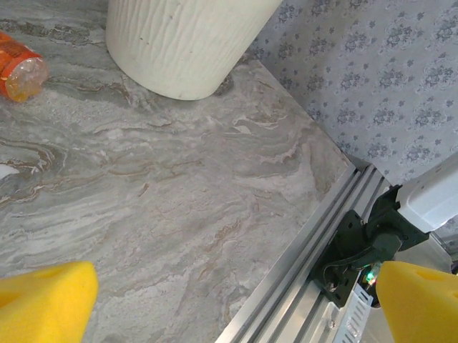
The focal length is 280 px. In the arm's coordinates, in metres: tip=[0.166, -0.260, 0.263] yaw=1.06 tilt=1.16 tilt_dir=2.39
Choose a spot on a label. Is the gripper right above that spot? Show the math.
Label: at (15, 53)
Going straight down, the gripper lands: below the picture
Gap right in the picture ≈ -0.181 m
Gap up in the picture ≈ 0.258 m
Picture right, in the arm's axes = (cos(yaw), sin(yaw)) = (cos(1.06), sin(1.06)) = (0.489, 0.872)
Picture up, in the arm's axes = (-sin(yaw), cos(yaw)) = (-0.872, 0.489)
Move = gap right × picture right + gap up × picture up = -0.181 × (0.489, 0.872) + 0.258 × (-0.872, 0.489) = (-0.313, -0.032) m
Goal = tip + move = (0.166, -0.260) + (-0.313, -0.032) = (-0.147, -0.292) m
Distance to move = √((-0.313)² + (-0.032)²) = 0.315 m
Lined up (within 0.02 m)? 0.315 ≥ 0.02, so no
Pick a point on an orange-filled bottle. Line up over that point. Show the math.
Orange-filled bottle: at (24, 71)
Going straight down, the gripper lands: below the picture
Gap right in the picture ≈ -0.171 m
Gap up in the picture ≈ 0.252 m
Picture right, in the arm's axes = (cos(yaw), sin(yaw)) = (cos(1.06), sin(1.06)) = (0.489, 0.872)
Picture up, in the arm's axes = (-sin(yaw), cos(yaw)) = (-0.872, 0.489)
Move = gap right × picture right + gap up × picture up = -0.171 × (0.489, 0.872) + 0.252 × (-0.872, 0.489) = (-0.303, -0.026) m
Goal = tip + move = (0.166, -0.260) + (-0.303, -0.026) = (-0.137, -0.286) m
Distance to move = √((-0.303)² + (-0.026)²) = 0.304 m
Lined up before the move (within 0.02 m)? 0.304 ≥ 0.02, so no
